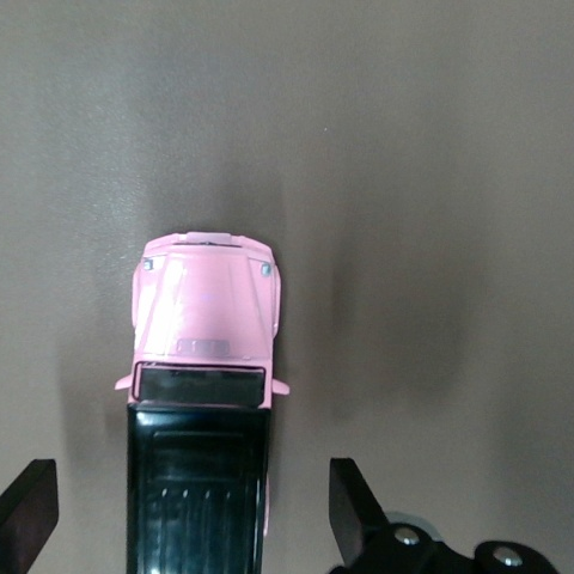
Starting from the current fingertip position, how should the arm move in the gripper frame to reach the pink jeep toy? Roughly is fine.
0 cm to the right, 4 cm up and 2 cm back.

